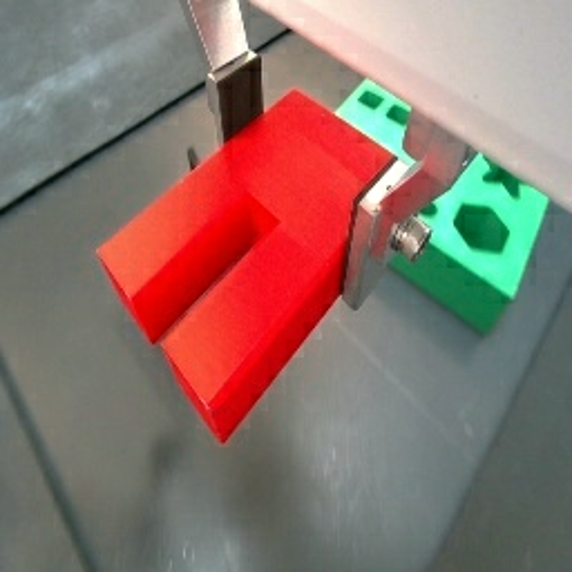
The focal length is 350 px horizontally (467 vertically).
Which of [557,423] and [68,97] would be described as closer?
[557,423]

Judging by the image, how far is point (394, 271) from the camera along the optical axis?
0.370 m

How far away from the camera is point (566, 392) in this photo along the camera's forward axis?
0.276 m

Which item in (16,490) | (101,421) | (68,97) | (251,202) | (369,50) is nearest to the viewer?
(369,50)

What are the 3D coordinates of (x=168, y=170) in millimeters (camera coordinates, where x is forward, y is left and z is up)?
(442, 141, 110)

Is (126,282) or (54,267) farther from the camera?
(54,267)

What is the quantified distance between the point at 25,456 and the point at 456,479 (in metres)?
0.341

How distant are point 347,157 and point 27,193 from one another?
0.437m

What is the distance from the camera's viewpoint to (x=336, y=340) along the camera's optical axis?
1.094 feet

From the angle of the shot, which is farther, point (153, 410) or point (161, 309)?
point (153, 410)

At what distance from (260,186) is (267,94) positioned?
0.420m

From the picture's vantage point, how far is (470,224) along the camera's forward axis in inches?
14.23

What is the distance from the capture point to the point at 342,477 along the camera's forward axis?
0.912 feet

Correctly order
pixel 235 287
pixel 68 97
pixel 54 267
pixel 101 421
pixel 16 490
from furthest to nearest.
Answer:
pixel 68 97, pixel 54 267, pixel 101 421, pixel 16 490, pixel 235 287

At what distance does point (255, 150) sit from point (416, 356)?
243 mm

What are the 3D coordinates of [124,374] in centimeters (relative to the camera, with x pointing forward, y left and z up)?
(31.8, 14.3, -6.1)

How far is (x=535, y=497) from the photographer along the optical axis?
235 millimetres

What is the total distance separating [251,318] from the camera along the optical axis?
4.46 inches

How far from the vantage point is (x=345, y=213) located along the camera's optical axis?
0.131 meters

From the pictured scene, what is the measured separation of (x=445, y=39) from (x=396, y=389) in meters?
0.280

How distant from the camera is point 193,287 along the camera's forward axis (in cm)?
13.9

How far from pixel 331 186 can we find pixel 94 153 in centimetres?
42.4

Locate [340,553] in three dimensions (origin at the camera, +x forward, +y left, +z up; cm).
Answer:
(25.4, -4.5, -14.7)
